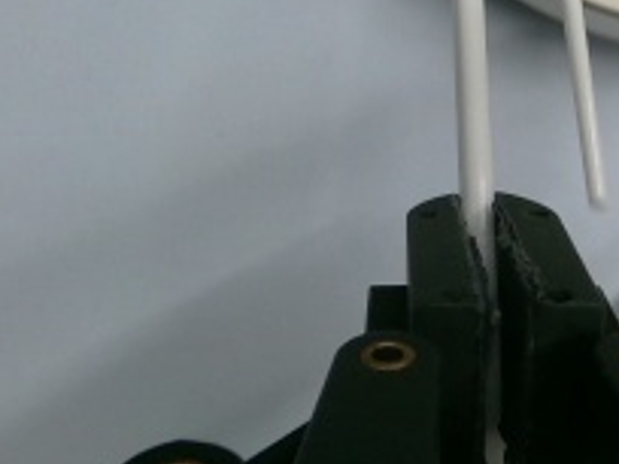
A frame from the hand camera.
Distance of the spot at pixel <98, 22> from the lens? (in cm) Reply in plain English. The estimated depth of the spot at pixel <98, 22> from the camera is 20.5 cm.
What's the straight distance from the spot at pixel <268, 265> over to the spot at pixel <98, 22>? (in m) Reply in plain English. The real-world distance between the spot at pixel <268, 265> and the spot at pixel <98, 22> is approximately 0.093 m.
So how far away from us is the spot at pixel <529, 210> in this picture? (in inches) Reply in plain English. The camera is separated from the spot at pixel <529, 210> by 3.8 in.
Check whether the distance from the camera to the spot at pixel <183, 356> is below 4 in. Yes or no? no
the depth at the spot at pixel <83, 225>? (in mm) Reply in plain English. The camera sees the spot at pixel <83, 225> at a depth of 179 mm.
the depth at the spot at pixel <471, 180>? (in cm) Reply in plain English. The spot at pixel <471, 180> lies at roughly 10.4 cm from the camera.
